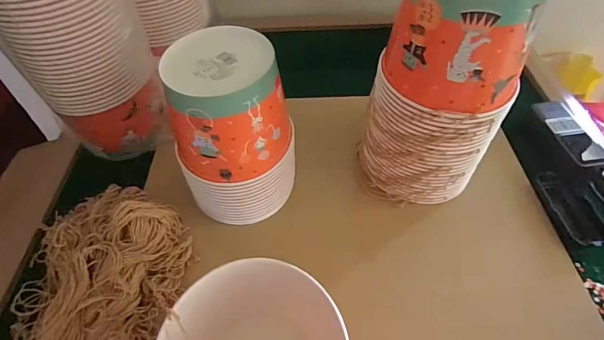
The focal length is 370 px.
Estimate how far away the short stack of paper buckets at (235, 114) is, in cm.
48.1
